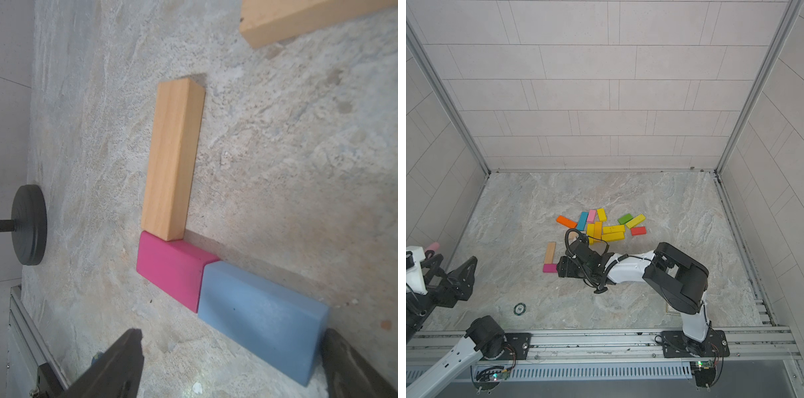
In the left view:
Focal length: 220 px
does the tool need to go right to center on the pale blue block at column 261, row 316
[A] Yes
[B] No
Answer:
A
